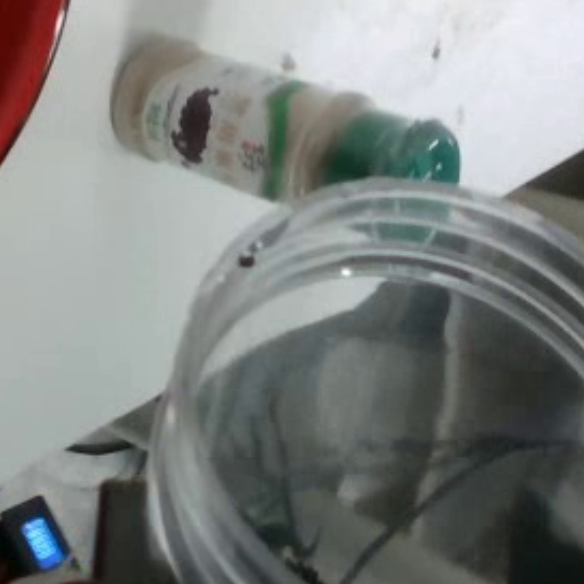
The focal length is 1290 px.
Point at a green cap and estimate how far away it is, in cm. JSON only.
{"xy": [381, 142], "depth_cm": 34.2}
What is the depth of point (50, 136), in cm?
38.3
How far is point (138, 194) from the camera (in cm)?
42.1
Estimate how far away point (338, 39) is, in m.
0.470
